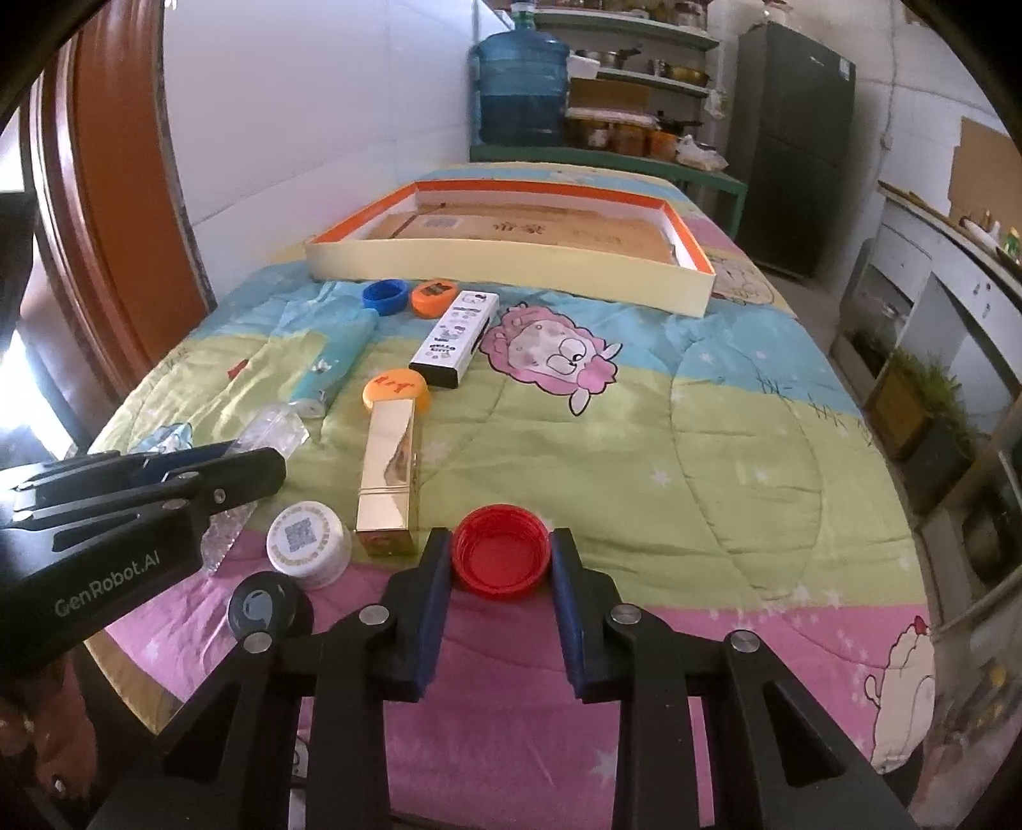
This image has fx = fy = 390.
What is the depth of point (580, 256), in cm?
22.5
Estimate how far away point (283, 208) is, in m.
0.33
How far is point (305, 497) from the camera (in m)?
0.14
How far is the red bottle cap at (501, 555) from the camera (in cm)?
11.9
